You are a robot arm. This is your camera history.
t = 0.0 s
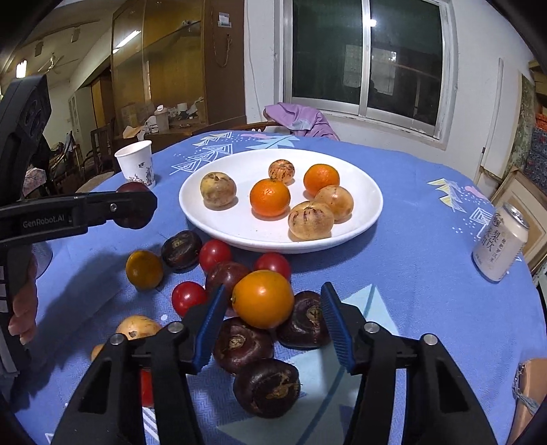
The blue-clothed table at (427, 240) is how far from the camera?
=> 221mm
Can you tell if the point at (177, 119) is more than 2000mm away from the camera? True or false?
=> false
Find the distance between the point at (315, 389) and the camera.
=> 110mm
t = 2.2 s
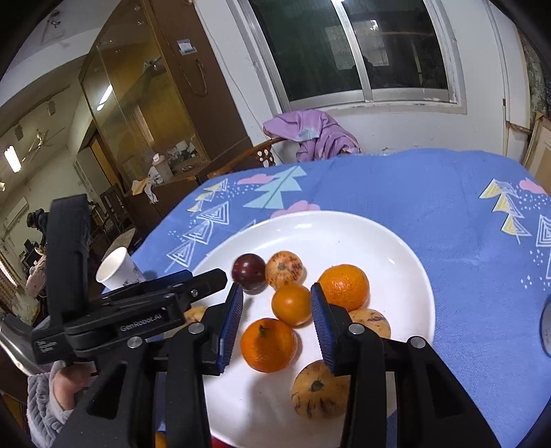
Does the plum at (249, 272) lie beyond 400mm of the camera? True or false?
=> false
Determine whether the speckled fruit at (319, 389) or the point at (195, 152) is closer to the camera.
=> the speckled fruit at (319, 389)
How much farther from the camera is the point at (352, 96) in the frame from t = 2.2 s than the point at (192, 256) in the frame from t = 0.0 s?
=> 820mm
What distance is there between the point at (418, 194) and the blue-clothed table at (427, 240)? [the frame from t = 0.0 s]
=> 132mm
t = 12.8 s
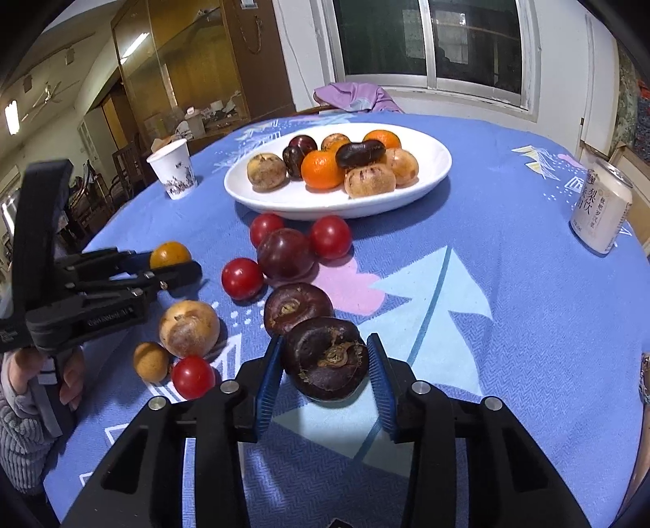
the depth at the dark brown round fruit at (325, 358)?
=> 106mm
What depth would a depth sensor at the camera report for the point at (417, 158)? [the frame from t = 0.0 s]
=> 451mm
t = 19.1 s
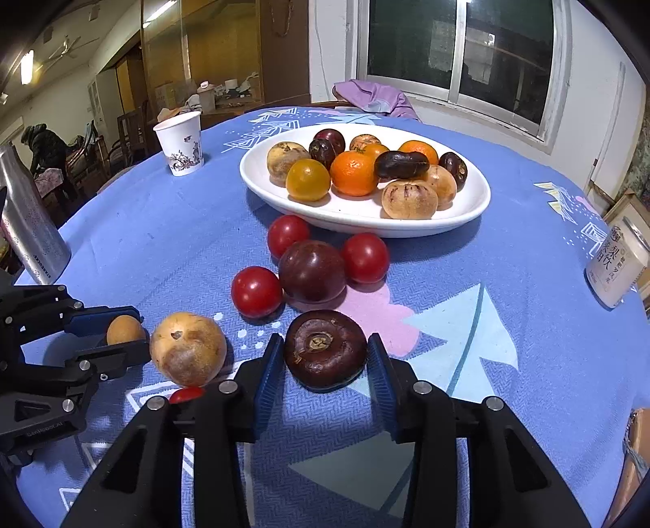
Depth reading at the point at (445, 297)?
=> 156mm
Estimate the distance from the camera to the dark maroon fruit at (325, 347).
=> 117mm
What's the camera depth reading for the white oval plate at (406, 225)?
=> 147mm
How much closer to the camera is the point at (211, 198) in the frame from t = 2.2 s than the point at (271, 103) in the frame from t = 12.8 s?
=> 620mm
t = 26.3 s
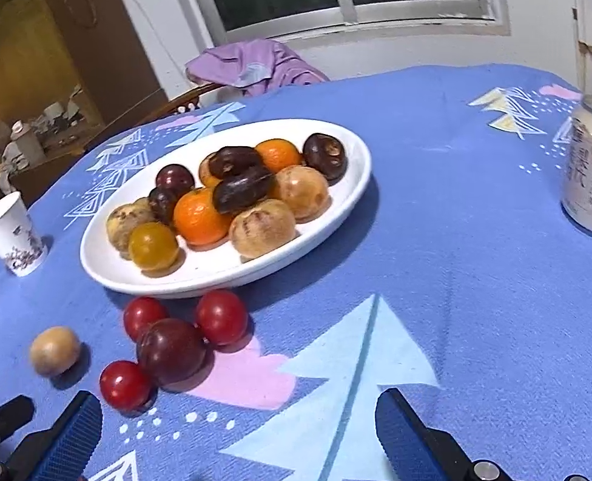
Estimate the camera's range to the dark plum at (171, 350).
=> 182mm
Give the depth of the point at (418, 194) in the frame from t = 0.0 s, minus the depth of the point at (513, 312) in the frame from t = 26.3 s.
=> 122mm
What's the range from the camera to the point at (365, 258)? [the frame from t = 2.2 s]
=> 208mm
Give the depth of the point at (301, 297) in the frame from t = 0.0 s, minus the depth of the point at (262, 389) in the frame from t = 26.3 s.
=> -40mm
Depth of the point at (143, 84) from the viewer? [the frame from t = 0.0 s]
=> 1154mm
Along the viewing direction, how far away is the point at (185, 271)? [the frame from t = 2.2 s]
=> 222mm
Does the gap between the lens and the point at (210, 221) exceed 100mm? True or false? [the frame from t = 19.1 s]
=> true
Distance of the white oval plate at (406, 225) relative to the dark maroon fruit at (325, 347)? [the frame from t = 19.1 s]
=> 88mm
